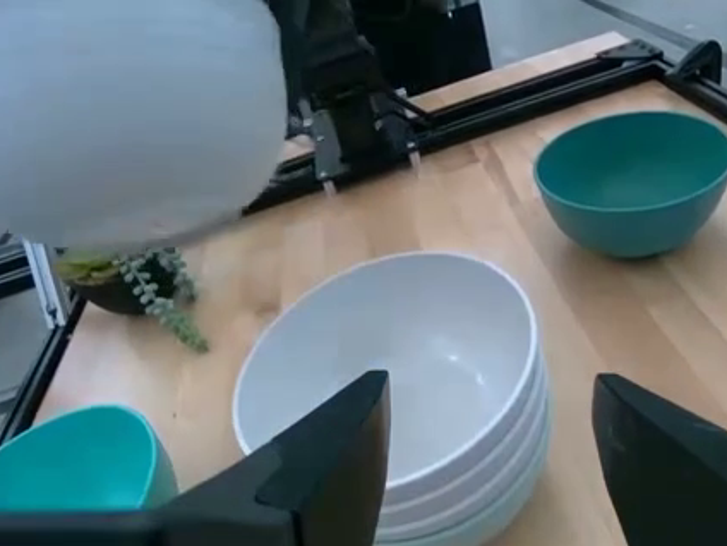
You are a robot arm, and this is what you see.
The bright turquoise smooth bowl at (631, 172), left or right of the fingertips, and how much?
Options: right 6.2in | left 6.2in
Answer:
right 6.2in
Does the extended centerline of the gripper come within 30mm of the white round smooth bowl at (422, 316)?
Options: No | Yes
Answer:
No
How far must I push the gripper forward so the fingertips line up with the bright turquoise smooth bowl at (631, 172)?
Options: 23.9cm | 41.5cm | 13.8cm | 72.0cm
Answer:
41.5cm
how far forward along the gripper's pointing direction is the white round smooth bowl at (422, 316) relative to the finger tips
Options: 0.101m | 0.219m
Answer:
0.219m
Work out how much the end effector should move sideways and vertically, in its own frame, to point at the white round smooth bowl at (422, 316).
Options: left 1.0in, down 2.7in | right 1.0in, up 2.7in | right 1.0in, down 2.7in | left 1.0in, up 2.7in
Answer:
left 1.0in, down 2.7in
